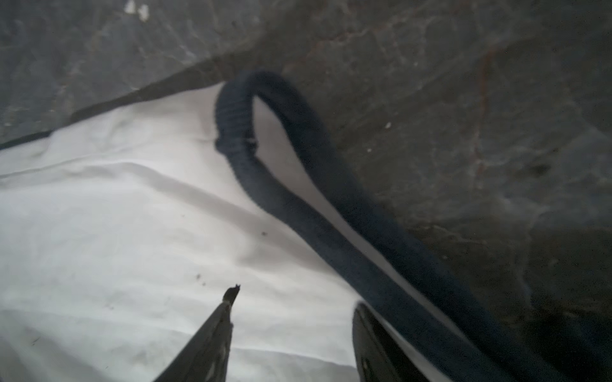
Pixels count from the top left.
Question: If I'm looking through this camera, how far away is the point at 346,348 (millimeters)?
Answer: About 101 mm

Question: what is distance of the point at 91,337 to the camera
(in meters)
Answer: About 0.145 m

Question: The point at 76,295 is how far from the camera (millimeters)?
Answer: About 136 mm

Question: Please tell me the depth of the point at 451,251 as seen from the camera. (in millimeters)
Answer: About 85 mm

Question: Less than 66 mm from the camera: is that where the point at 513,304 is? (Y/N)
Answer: N

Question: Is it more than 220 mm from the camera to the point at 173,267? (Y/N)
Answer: N

